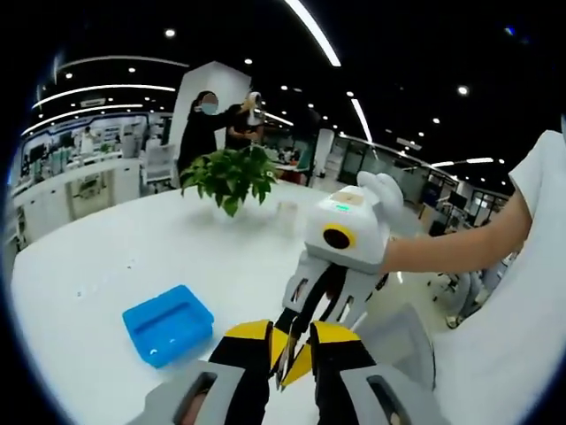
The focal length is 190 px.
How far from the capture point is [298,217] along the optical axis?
100.1cm

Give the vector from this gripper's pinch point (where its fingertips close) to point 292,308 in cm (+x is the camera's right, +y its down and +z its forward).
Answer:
(-0.5, 1.2, 4.4)

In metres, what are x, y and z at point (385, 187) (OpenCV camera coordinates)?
(0.075, -0.036, 0.137)

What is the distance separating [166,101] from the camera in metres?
3.155

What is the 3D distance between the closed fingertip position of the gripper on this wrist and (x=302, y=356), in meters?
0.045

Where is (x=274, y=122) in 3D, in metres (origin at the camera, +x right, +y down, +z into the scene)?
(-0.520, -2.964, 4.490)

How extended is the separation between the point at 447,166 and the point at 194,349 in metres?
6.555

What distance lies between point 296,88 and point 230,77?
5.453ft

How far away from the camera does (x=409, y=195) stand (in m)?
4.794

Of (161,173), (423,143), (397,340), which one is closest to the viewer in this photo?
(397,340)

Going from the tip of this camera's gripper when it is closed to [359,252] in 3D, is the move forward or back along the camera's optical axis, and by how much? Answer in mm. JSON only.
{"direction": "forward", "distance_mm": 26}

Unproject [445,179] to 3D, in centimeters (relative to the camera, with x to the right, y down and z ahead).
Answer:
(466.7, -159.2, 419.5)

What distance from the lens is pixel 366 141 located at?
15.469ft

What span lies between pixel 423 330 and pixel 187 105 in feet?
12.372

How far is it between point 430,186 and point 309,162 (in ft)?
14.644

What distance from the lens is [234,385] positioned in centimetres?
4.5

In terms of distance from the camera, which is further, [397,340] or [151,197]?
[151,197]

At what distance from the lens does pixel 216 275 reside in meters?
0.470

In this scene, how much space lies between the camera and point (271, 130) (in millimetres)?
4598

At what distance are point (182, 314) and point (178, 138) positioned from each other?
134.70 inches

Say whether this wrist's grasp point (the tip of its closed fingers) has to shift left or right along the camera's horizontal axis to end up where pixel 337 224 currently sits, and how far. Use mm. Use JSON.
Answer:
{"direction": "right", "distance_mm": 28}

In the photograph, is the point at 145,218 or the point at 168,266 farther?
the point at 145,218

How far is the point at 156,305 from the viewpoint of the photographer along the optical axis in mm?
290

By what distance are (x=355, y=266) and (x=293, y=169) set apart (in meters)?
1.795

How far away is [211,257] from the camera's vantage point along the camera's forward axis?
0.537 meters

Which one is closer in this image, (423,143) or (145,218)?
(145,218)

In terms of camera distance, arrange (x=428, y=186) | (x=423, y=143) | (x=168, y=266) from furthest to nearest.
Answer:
(x=428, y=186)
(x=423, y=143)
(x=168, y=266)
